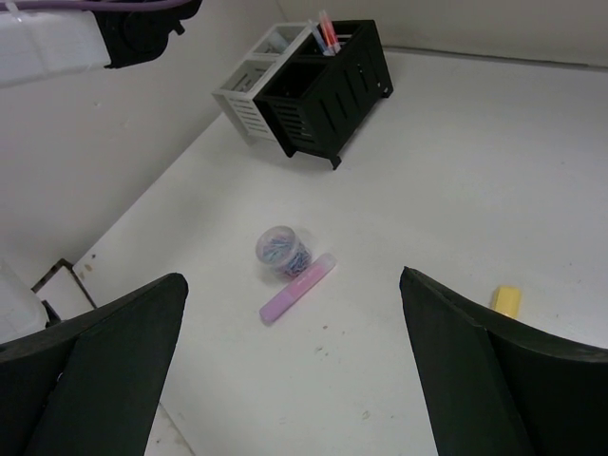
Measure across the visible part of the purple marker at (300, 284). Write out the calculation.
True size ≈ 12.1 cm
Opposite edges: (262, 319), (332, 257)
Size in pixels = √((332 − 262)² + (319 − 257)²) = 94 px
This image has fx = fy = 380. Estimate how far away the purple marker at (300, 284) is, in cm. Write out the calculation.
Distance = focal length × true size ÷ size in pixels = 380 × 12.1 ÷ 94 = 48.9 cm
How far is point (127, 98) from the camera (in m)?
0.733
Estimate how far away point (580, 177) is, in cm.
42.4
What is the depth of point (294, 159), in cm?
64.6
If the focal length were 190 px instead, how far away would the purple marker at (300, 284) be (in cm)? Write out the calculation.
Distance = focal length × true size ÷ size in pixels = 190 × 12.1 ÷ 94 = 24.5 cm
